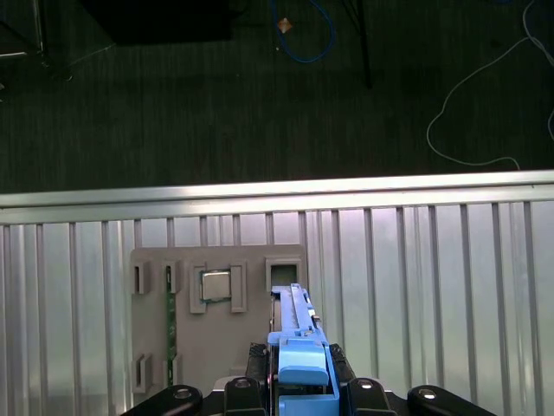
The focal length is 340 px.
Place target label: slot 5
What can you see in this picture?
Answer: A black gripper is at a blue part over a grey fixture that holds a green strip and a small square metallic piece, all on a ribbed metal table above a dark floor with cables.
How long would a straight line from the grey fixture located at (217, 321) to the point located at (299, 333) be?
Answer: The grey fixture located at (217, 321) and the point located at (299, 333) sit about 27.4 centimetres from each other.
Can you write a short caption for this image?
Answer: A robot gripper works with a blue part at a grey fixture on a ribbed metal table.
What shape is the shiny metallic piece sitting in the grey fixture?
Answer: Roughly square
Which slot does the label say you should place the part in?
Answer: Slot 5
